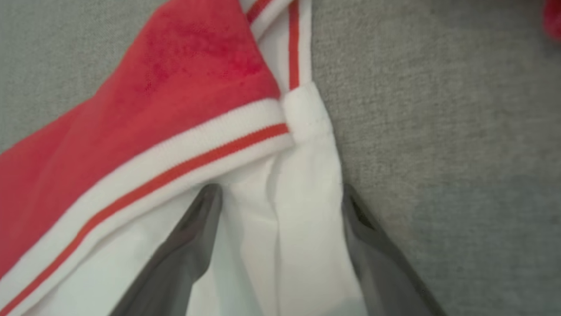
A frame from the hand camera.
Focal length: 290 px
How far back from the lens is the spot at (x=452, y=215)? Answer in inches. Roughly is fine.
3 in
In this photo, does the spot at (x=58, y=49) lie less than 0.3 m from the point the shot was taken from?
yep
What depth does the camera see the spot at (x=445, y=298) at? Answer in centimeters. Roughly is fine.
8 cm
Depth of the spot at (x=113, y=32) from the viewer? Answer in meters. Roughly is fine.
0.13 m
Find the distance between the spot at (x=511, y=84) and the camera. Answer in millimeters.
75 mm
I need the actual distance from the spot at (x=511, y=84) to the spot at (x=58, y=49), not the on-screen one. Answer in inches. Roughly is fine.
8 in
